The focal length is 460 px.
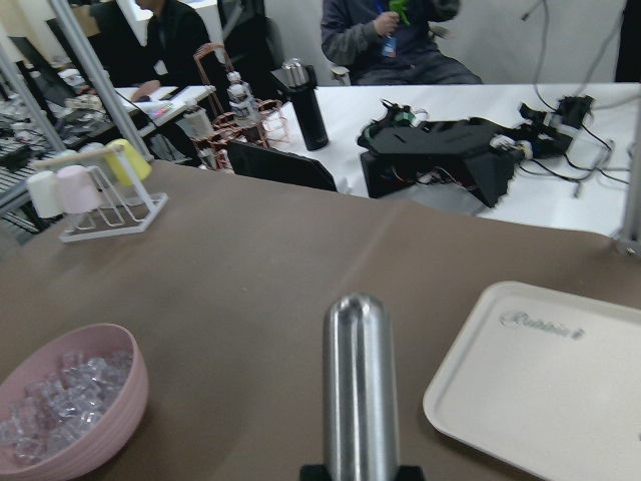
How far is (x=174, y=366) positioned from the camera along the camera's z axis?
2.283 feet

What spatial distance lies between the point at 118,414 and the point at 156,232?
2.095 feet

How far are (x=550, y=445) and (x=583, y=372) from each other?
10.3 cm

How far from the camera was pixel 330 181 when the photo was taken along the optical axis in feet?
3.456

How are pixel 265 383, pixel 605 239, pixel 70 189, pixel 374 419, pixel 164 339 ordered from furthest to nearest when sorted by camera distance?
pixel 70 189
pixel 164 339
pixel 605 239
pixel 265 383
pixel 374 419

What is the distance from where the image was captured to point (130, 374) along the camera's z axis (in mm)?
559

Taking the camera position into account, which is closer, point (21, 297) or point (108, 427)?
point (108, 427)

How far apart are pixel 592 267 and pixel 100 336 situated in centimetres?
69.6

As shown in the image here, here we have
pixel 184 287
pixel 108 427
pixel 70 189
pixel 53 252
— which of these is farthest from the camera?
pixel 53 252

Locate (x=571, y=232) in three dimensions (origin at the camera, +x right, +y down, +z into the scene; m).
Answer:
(0.387, -0.009, 0.712)

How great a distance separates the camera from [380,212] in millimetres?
911

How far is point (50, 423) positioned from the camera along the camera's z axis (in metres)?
0.570

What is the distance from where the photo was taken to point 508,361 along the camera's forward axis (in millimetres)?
549

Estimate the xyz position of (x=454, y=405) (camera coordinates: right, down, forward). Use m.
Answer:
(0.150, 0.187, 0.518)

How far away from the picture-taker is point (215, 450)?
55.3cm

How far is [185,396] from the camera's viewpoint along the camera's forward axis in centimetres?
63.8

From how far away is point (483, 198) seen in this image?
43.39 inches

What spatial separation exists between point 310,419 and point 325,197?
56.2 cm

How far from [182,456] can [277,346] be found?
19.0 cm

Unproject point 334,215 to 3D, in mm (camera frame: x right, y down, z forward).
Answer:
(27, -47, 948)

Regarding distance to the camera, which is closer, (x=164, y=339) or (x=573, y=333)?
(x=573, y=333)

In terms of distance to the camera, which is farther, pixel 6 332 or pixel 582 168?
pixel 582 168

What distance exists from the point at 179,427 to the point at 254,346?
0.150 m
